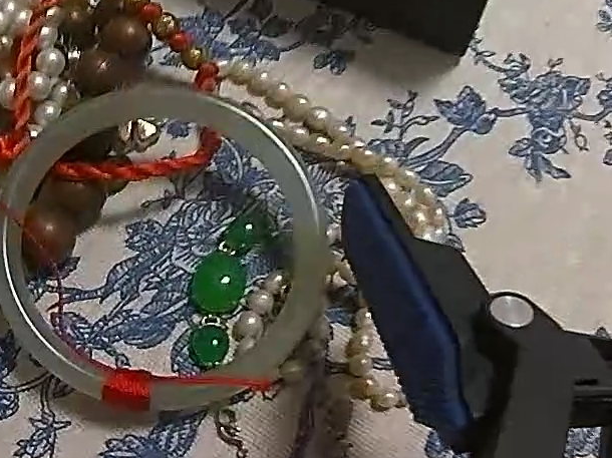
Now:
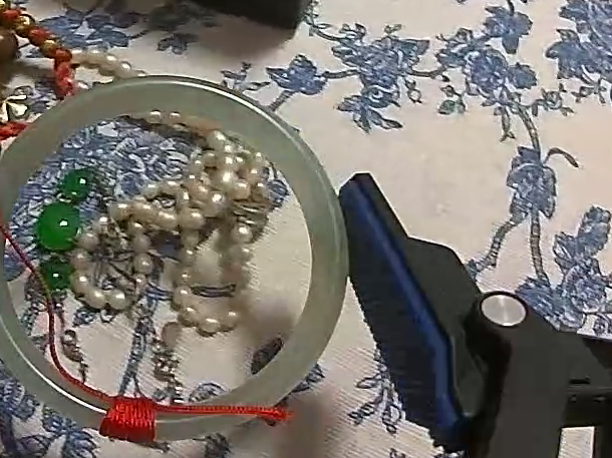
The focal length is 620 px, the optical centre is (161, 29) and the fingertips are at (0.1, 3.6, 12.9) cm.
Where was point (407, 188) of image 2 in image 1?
[576, 246]
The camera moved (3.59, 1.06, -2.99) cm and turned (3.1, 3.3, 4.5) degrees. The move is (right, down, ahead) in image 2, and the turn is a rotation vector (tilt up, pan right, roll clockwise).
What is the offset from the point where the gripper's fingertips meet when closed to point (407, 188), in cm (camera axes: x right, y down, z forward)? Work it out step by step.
Same point in image 1: (576, 246)
Lens distortion: too large to triangulate
Estimated depth: about 15.9 cm
Right of the camera: about 6.9 cm
Down from the camera: about 4.5 cm
Offset = (right, down, depth) - fingertips = (6.9, 4.5, 15.9) - (0.1, 3.6, 12.9) = (6.8, 0.9, 3.0) cm
If I closed now, would that point be between the fingertips? no
